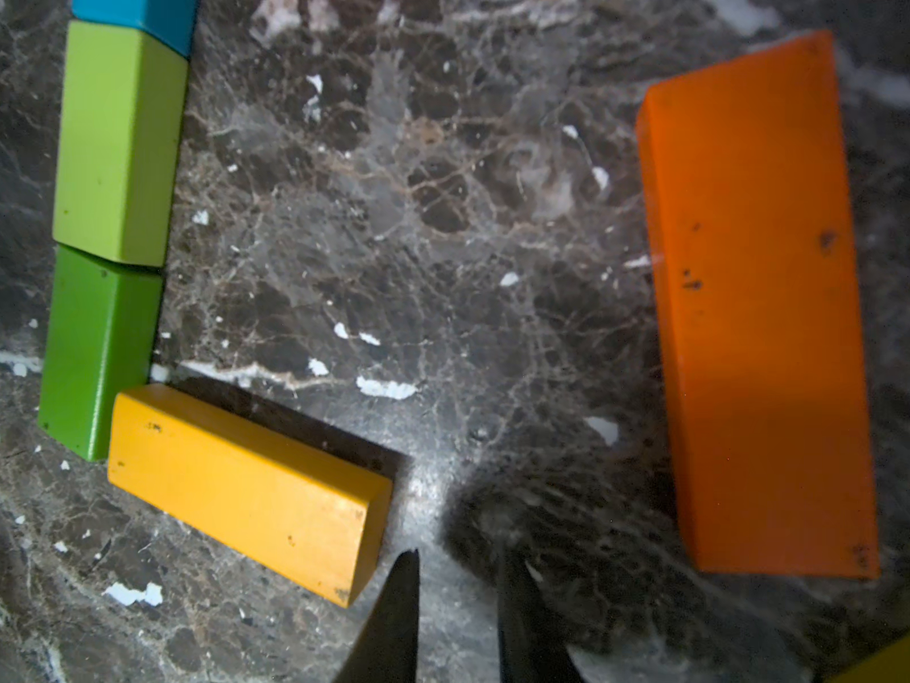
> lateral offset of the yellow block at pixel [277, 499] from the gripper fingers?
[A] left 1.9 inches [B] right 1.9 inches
[A]
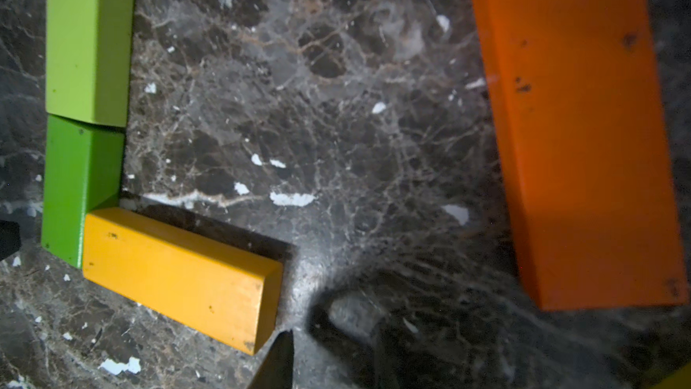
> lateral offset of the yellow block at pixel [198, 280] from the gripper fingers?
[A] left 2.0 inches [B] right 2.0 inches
[A]
